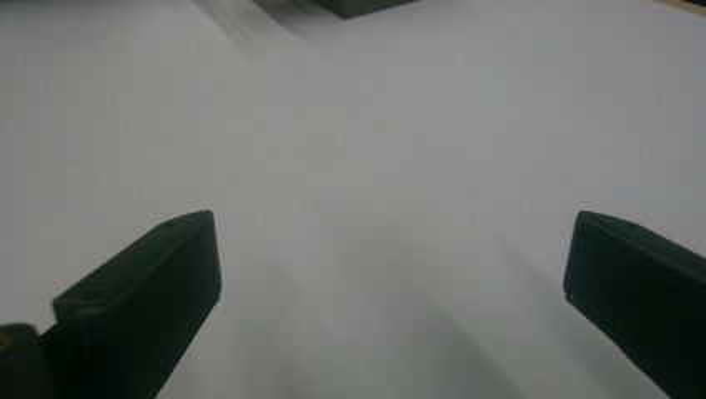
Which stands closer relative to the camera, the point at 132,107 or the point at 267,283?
the point at 267,283

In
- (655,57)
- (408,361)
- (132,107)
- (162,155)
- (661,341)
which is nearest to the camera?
(661,341)

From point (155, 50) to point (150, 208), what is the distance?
15.4cm

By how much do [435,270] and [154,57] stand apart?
0.764 feet

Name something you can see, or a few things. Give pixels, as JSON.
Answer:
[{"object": "box", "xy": [358, 5]}]

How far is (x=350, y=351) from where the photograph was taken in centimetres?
11.5

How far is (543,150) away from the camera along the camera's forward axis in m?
0.19

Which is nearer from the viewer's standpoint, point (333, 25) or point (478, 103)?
point (478, 103)

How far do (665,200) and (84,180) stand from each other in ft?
0.87

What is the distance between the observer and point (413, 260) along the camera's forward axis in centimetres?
13.9

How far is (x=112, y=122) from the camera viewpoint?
19.6 centimetres

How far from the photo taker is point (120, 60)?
24.1 centimetres

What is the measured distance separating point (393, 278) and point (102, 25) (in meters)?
0.31

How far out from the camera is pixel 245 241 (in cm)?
14.4

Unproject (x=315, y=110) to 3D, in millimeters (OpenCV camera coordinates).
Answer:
(-21, -50, 206)

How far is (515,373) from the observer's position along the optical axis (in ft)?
0.37

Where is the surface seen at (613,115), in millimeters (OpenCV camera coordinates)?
(151, -49, 208)

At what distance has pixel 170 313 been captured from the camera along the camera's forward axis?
0.212 feet
